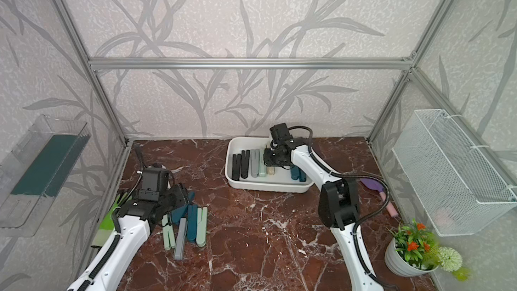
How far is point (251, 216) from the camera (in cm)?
98.1
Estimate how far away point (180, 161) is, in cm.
115.0
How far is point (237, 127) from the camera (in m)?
1.23
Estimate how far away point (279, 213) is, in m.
0.99
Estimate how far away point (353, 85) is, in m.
1.06
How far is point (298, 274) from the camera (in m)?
0.85
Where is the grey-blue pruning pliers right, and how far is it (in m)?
(255, 155), 1.137 m
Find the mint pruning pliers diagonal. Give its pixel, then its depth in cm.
(263, 170), 107.6 cm
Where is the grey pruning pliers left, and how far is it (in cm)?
(179, 251), 86.5 cm
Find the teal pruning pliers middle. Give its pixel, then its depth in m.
(193, 209), 0.969 m
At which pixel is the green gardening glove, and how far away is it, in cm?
(106, 231), 92.8 cm
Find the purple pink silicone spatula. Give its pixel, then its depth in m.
(371, 184), 1.048 m
